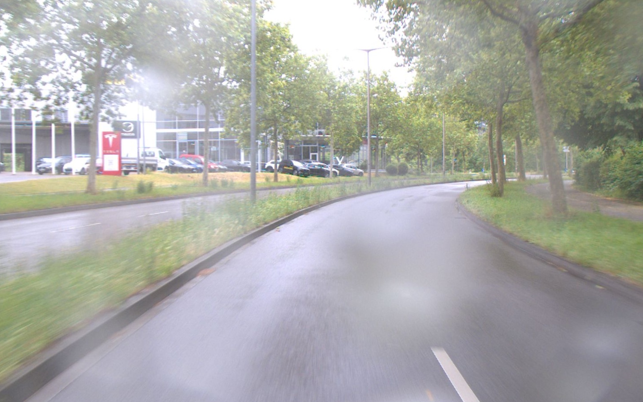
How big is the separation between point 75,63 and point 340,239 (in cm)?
2015

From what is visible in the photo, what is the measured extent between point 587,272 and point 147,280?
701cm

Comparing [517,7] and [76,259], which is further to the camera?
[517,7]

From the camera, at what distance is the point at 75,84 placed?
108ft

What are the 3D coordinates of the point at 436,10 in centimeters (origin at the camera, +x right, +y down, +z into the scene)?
(339, -534, 2092)

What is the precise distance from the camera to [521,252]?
16.2 metres

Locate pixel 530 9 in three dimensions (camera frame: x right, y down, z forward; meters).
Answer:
(6.18, -5.38, 21.05)

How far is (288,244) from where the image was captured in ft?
51.4

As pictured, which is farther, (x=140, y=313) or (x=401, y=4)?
(x=401, y=4)

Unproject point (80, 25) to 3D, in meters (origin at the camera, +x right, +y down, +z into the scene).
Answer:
(-10.28, -7.16, 30.56)

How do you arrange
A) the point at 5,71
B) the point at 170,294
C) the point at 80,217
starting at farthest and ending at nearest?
the point at 5,71, the point at 80,217, the point at 170,294

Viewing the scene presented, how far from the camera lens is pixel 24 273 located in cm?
763

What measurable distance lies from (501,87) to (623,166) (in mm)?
6843

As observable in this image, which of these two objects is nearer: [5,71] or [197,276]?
[197,276]

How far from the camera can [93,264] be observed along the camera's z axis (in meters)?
9.29

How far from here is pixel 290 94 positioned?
190 feet

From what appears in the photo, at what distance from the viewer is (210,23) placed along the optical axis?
1245 inches

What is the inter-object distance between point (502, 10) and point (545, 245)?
34.9 feet

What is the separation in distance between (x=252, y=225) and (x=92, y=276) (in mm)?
9166

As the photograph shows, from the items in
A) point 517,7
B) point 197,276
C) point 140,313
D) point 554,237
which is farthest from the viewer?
point 517,7

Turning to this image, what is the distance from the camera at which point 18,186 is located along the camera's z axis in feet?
131

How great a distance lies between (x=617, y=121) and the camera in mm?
43014

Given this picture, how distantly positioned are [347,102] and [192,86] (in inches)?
1272
